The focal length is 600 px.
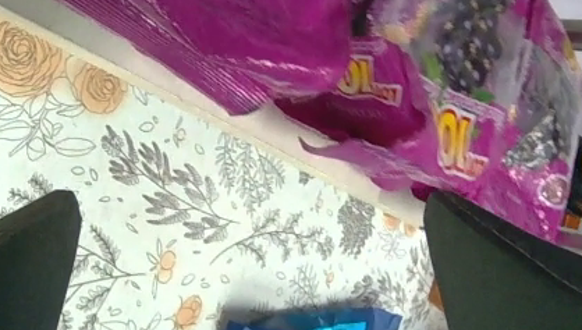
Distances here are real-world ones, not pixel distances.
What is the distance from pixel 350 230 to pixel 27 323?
1.198ft

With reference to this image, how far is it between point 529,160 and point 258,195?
0.163 metres

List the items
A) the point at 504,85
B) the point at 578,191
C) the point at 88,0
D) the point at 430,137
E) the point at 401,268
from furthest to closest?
the point at 578,191
the point at 401,268
the point at 504,85
the point at 430,137
the point at 88,0

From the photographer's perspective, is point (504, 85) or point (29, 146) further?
point (504, 85)

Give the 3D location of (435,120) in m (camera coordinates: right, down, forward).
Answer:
(0.061, -0.019, 0.259)

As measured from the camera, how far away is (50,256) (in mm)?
127

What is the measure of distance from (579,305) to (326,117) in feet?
0.558

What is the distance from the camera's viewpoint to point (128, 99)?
279 millimetres

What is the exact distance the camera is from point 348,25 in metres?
0.191

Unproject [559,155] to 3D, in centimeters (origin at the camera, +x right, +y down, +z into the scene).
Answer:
(16.8, -0.7, 38.5)

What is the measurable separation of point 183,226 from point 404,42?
15.7 cm

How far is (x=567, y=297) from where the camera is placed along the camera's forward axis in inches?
3.35

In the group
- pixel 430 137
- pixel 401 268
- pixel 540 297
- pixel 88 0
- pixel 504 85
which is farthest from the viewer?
pixel 401 268

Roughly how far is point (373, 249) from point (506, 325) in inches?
15.76

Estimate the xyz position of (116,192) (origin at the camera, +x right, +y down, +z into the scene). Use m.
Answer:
(-0.084, 0.013, 0.284)

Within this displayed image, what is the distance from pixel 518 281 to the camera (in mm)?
101

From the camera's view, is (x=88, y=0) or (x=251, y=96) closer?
(x=88, y=0)

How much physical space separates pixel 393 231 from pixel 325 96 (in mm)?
304

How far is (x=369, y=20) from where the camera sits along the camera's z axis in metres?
0.225

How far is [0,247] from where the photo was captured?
102mm

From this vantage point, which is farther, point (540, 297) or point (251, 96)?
point (251, 96)

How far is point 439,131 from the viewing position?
0.257 metres

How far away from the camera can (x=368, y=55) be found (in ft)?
0.735
